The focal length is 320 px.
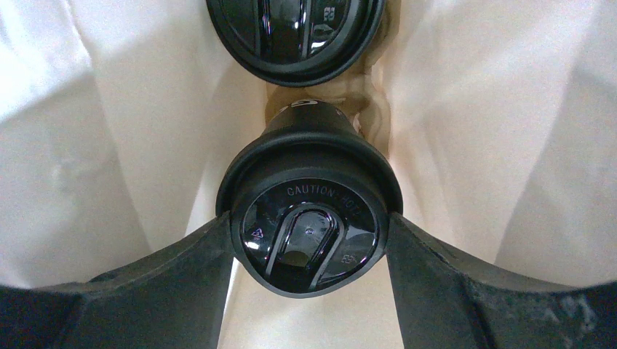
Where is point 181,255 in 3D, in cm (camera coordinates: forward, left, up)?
(9.0, 3.7, -2.2)

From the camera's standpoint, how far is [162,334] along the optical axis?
75 mm

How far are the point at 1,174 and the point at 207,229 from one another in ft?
0.685

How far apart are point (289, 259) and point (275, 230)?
0.017m

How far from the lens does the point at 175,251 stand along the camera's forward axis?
0.095 m

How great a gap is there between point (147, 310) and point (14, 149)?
0.236 metres

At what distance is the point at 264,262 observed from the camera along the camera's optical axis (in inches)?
5.45

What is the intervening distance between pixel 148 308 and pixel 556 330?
3.01 inches

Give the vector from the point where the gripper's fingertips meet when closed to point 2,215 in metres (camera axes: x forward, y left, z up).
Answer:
(0.074, 0.220, -0.009)

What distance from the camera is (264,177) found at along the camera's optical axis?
12.3 cm

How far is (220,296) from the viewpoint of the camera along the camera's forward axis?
4.73 inches

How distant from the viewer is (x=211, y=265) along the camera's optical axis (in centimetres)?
11.0

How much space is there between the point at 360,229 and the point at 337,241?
11 millimetres

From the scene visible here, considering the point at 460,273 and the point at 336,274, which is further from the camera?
the point at 336,274

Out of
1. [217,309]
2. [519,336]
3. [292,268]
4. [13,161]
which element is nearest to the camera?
[519,336]

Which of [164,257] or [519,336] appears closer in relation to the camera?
[519,336]

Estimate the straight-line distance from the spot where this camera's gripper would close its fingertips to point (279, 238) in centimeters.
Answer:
2.1

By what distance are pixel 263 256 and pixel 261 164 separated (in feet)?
0.132

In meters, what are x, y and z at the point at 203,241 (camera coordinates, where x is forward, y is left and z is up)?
(0.104, 0.036, -0.021)

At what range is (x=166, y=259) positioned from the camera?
0.087 m

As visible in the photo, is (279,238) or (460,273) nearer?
(460,273)

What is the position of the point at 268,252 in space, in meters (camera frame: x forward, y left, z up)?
(0.136, 0.018, -0.032)

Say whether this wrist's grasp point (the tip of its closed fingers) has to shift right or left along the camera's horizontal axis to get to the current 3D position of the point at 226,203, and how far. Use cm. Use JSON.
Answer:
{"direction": "left", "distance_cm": 3.7}

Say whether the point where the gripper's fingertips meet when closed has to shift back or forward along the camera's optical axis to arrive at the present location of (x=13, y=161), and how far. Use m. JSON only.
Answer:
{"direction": "forward", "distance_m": 0.073}

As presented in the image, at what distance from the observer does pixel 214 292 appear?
0.113 m

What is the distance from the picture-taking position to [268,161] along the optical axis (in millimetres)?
129

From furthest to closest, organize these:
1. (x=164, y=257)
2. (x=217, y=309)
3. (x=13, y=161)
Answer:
1. (x=13, y=161)
2. (x=217, y=309)
3. (x=164, y=257)
